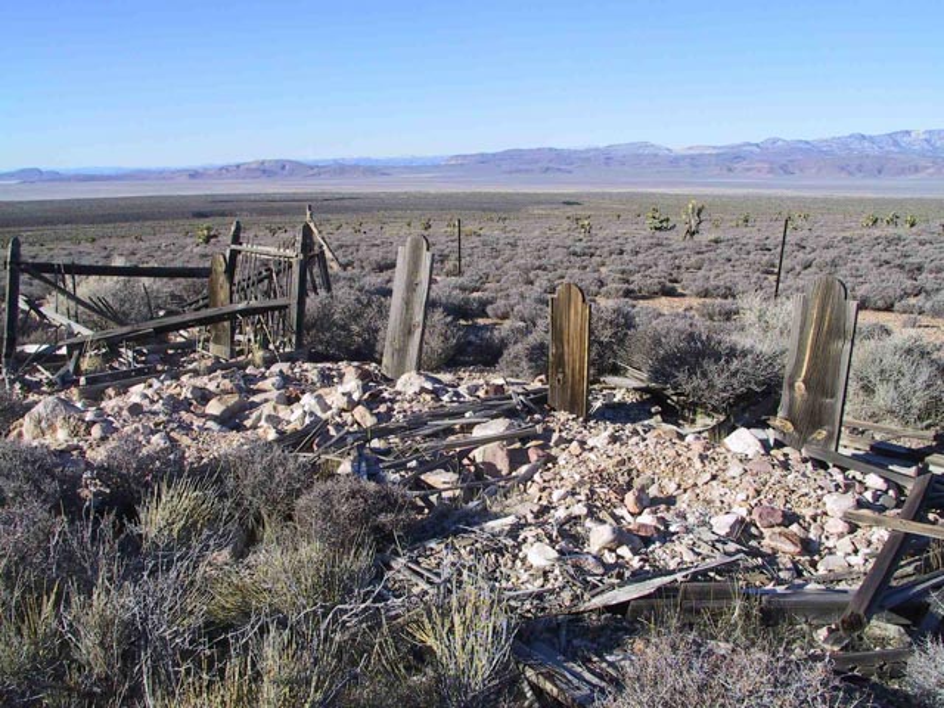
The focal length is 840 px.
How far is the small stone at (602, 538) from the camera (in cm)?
472.7
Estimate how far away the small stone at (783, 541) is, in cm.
485.2
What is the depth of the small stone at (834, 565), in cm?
467.2
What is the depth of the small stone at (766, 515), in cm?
505.9
